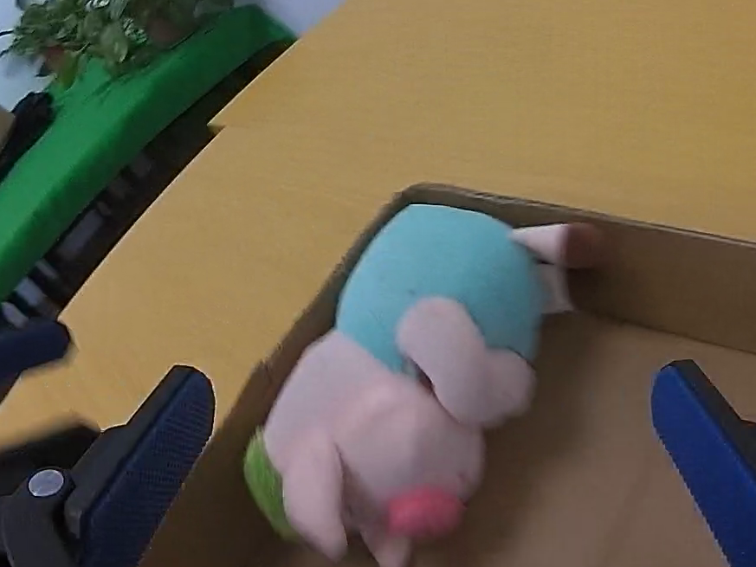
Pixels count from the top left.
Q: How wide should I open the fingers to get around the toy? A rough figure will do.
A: approx. 9 cm
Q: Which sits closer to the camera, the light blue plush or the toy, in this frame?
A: the toy
